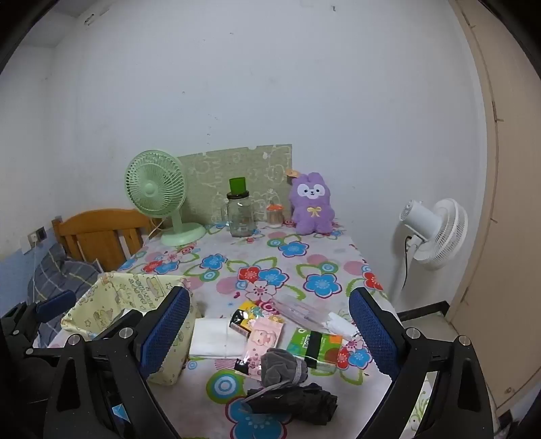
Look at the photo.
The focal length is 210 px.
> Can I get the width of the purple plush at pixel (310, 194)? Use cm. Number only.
11.9
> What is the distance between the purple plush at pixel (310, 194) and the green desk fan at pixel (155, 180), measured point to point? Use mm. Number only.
479
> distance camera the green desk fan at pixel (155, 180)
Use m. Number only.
0.522
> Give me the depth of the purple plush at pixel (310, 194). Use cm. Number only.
65.0
